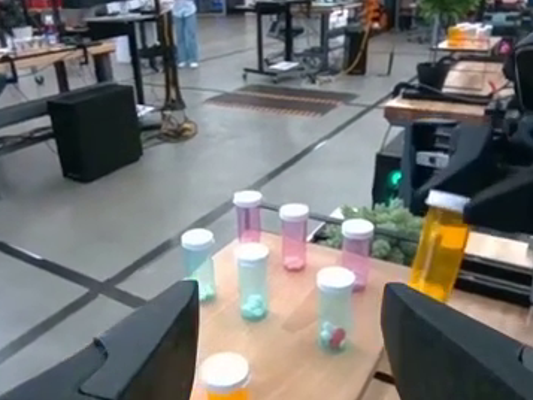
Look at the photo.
**Question:** Which gripper-frame move puts the fingers right at the white cap near (224, 367)?
**Answer:** left by 3 centimeters / down by 11 centimeters / forward by 13 centimeters

**Question:** Is the fingertip distance to the yellow bottle near (442, 241) shorter than 8 centimeters?
**Answer:** no

